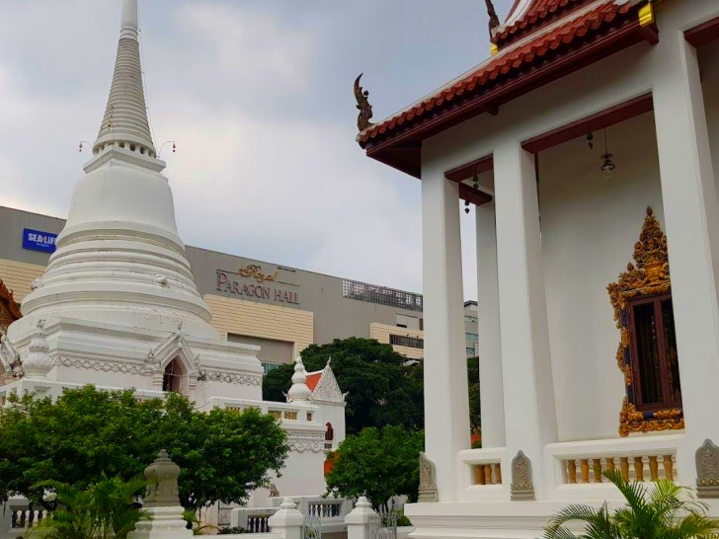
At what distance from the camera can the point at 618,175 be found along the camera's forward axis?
1020 centimetres

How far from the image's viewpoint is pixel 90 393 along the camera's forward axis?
53.2 ft

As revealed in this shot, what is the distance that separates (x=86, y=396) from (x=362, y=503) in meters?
5.69

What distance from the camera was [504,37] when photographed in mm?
11602

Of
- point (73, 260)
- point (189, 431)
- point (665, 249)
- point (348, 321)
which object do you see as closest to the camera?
point (665, 249)

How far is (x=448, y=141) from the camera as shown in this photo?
10.4 meters

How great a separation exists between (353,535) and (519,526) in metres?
7.92

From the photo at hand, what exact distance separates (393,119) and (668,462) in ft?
17.0

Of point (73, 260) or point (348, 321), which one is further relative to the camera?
point (348, 321)

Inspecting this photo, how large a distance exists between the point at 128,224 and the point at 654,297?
19656 mm

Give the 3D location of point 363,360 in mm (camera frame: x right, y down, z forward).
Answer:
(319, 6469, 58912)

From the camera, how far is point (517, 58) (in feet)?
29.0

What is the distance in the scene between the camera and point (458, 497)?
30.4 feet

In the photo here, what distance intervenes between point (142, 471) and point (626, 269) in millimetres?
9590

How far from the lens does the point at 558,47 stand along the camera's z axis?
8.52 meters

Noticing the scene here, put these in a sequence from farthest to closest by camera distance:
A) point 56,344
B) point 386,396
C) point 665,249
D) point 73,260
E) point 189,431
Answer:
point 386,396 > point 73,260 > point 56,344 > point 189,431 > point 665,249

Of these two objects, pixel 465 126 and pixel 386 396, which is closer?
pixel 465 126

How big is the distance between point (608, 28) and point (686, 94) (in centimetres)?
100

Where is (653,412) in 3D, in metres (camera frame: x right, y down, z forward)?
(3.26, 1.58, 9.17)

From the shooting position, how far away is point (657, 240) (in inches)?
377

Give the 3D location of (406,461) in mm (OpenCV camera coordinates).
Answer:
(1021, 4175, 18061)

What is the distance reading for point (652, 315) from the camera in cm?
949

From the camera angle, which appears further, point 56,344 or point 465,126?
point 56,344
